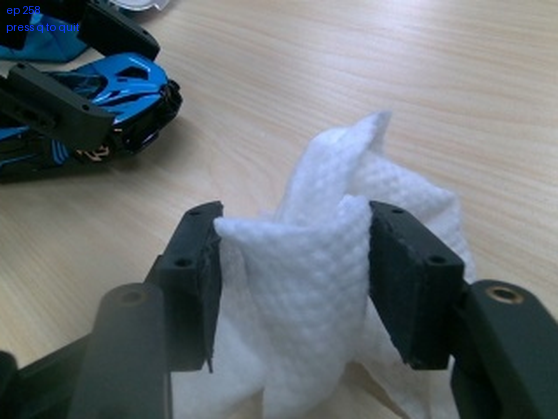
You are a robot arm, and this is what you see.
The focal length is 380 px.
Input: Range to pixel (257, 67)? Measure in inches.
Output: 9.8
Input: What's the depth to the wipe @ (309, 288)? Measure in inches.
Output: 3.5
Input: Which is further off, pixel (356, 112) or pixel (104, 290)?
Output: pixel (356, 112)
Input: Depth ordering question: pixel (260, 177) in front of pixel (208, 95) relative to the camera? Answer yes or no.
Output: Yes
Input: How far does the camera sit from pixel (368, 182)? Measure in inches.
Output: 4.5
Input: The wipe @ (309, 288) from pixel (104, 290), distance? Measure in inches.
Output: 4.0
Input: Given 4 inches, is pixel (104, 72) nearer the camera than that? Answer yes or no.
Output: No
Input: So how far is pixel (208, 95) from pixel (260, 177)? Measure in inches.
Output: 3.2
